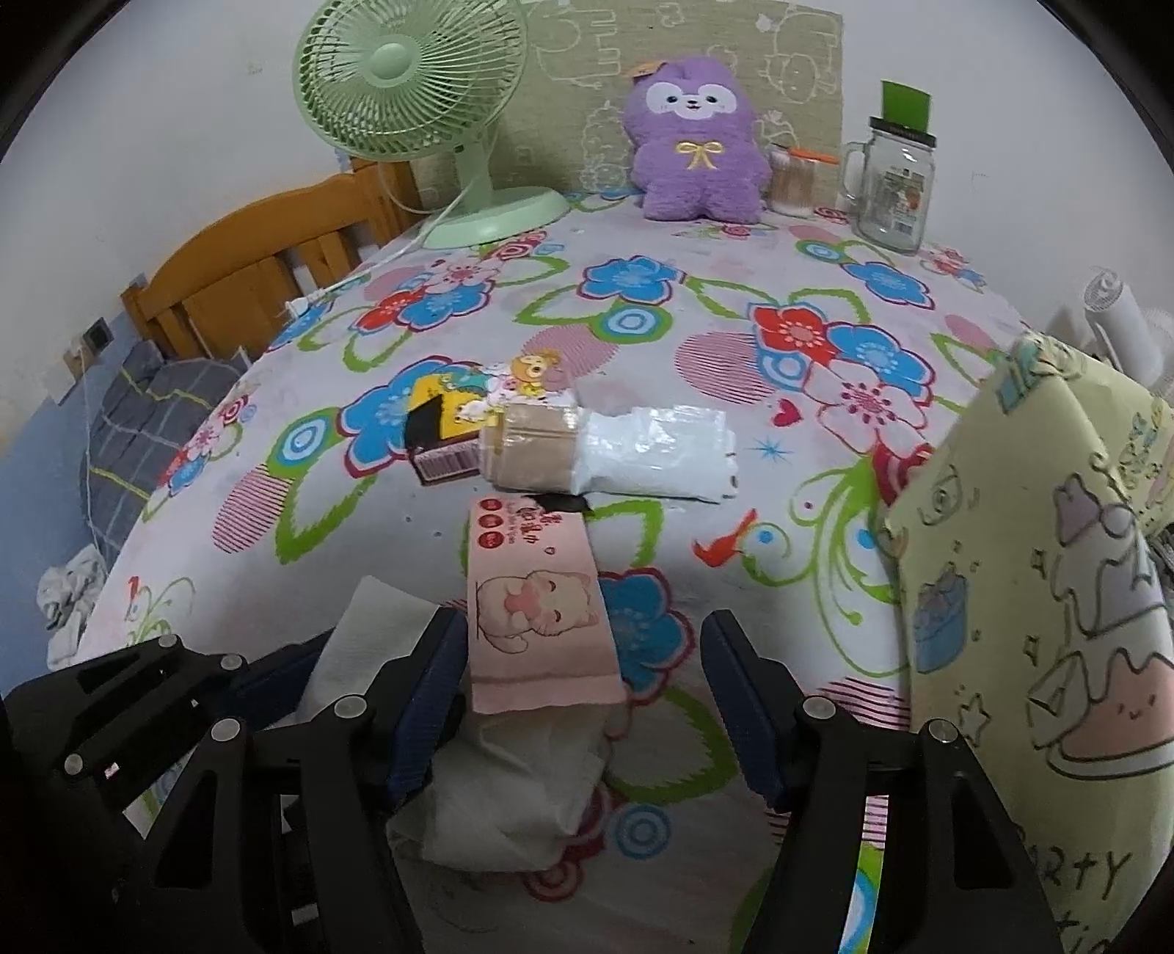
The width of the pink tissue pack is 4.0 centimeters.
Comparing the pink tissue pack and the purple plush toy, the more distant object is the purple plush toy.
